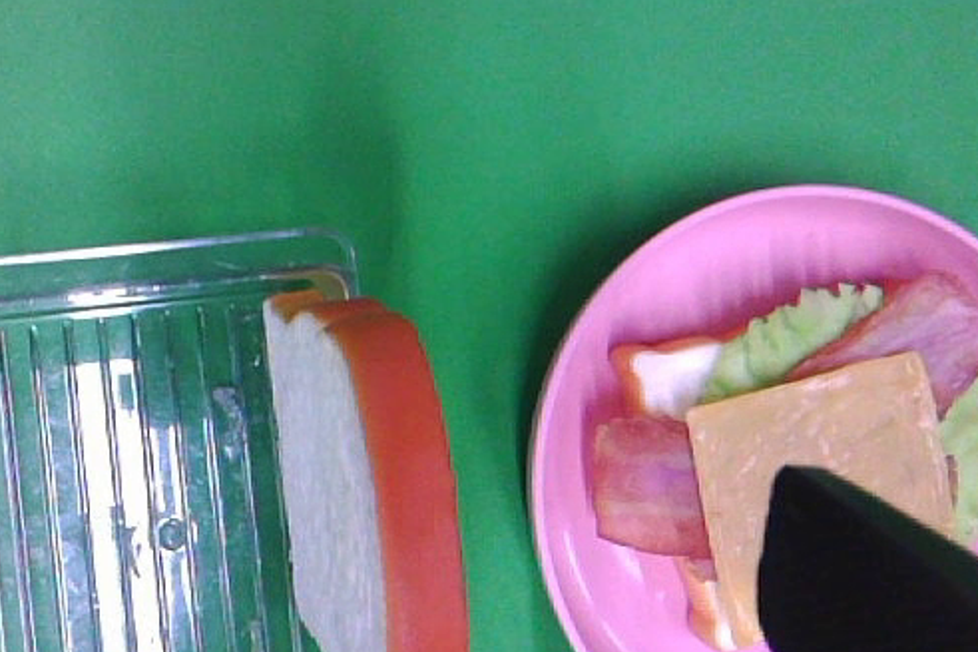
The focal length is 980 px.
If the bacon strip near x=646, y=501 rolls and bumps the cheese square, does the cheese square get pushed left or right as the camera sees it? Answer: right
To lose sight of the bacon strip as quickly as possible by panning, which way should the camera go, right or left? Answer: left
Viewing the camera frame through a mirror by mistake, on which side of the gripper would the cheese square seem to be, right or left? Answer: left
